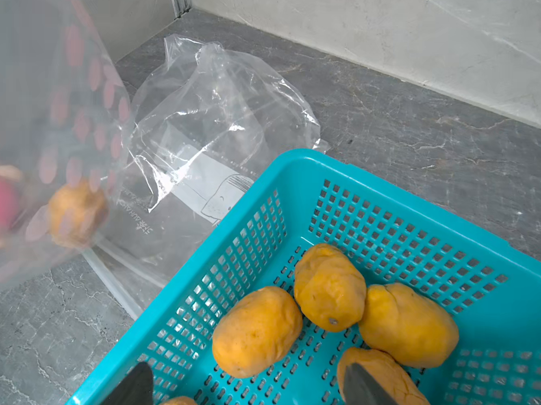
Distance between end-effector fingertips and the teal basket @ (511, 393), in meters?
The teal basket @ (511, 393) is 0.224 meters away.
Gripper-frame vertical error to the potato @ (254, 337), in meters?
It's 0.106 meters down in the gripper's frame.
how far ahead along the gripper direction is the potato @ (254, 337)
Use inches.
Estimated 4.3 inches.
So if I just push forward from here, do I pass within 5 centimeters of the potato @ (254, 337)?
No
